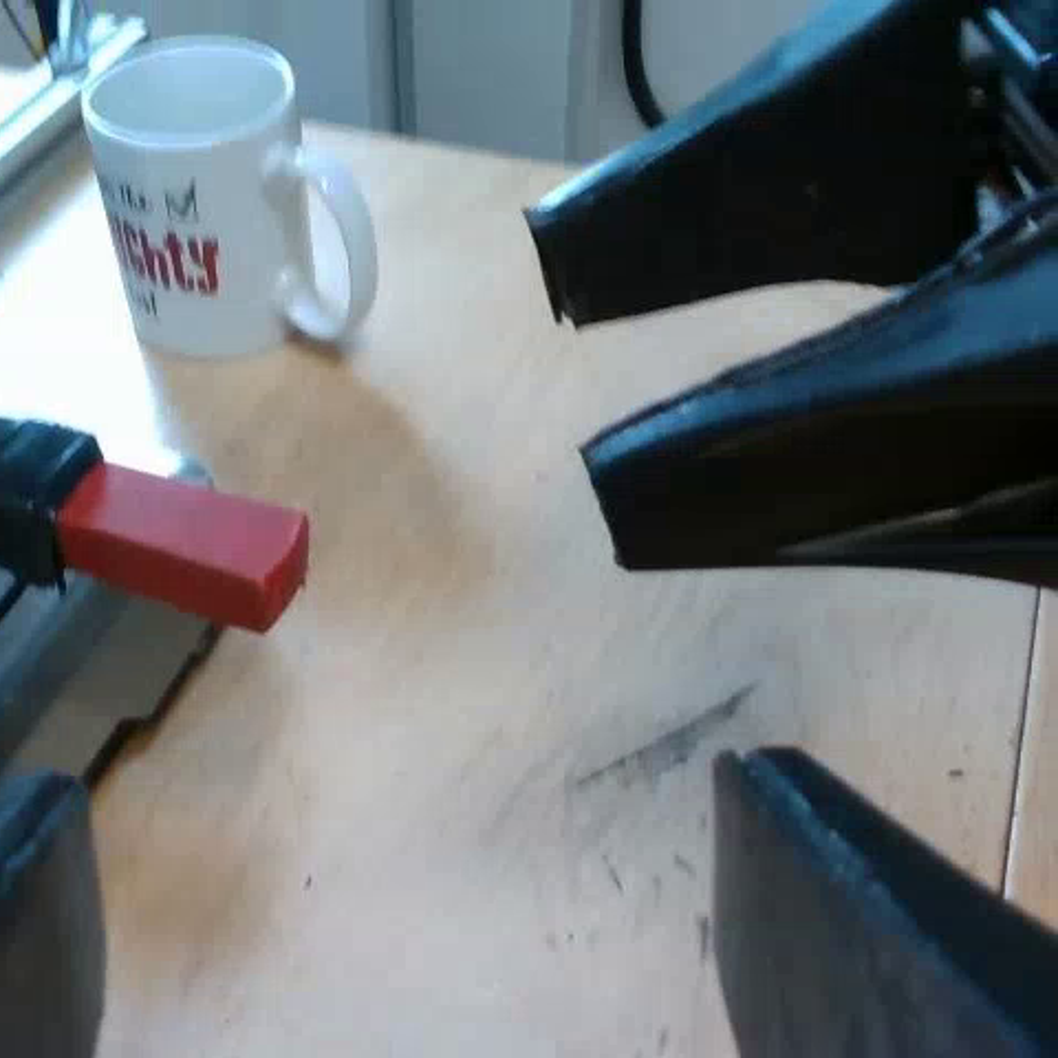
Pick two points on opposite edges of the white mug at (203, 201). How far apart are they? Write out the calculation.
Real size ≈ 9.5 cm
Opposite edges: (111, 225), (342, 167)
Size in the image = √((342 - 111)² + (225 - 167)²) = 238 px
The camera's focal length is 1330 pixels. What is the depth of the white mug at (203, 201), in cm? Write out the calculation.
Distance = focal length × real size / size in the image = 1330 × 9.5 / 238 = 53.1 cm
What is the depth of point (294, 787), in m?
0.398
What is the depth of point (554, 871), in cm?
37.5
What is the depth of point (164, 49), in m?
0.547
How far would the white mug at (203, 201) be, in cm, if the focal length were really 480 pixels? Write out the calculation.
Distance = focal length × real size / size in the image = 480 × 9.5 / 238 = 19.2 cm
